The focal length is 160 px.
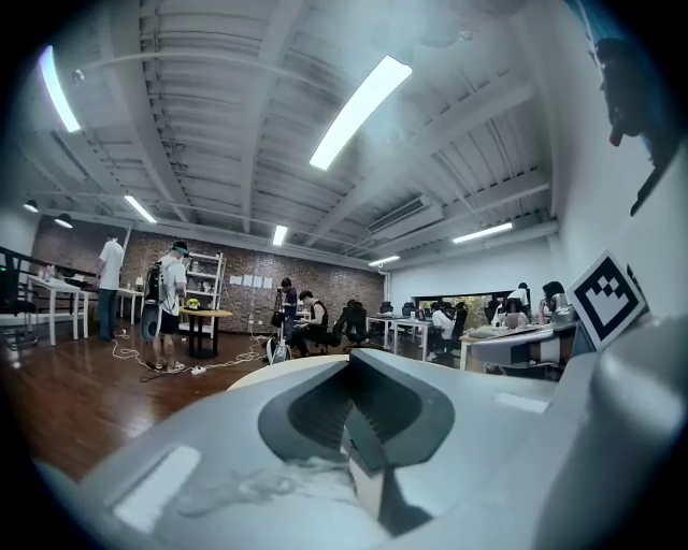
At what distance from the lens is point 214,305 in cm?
297.7

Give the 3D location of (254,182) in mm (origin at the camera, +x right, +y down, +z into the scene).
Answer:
(-1537, -1479, 2288)

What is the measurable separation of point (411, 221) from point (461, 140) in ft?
5.490

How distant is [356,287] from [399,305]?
1.730 metres

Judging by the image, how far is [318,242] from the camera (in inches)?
191.67

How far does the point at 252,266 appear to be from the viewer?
13.582 ft

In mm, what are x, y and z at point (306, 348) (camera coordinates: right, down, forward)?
(-624, 1233, 2366)

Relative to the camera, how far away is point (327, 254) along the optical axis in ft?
16.568

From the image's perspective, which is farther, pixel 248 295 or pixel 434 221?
pixel 248 295

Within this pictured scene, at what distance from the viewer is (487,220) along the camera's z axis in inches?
112.16

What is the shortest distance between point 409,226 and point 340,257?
287.3 centimetres

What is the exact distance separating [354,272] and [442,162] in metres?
4.545

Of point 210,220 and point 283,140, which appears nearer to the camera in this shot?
point 283,140

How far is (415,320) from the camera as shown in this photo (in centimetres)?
297.5

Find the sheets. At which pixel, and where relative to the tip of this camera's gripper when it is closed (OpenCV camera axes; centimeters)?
[249, 283], offset (-265.5, 29.0, 393.8)

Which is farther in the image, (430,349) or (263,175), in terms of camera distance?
(430,349)

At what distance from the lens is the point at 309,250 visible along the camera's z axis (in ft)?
15.938

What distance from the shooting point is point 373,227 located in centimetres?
336.2
